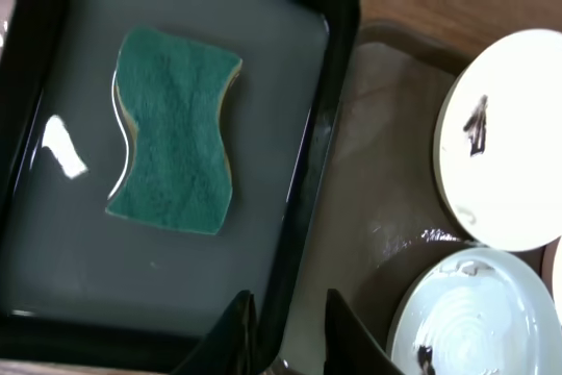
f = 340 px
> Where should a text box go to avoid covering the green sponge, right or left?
right
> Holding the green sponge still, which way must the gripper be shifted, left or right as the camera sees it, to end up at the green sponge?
left
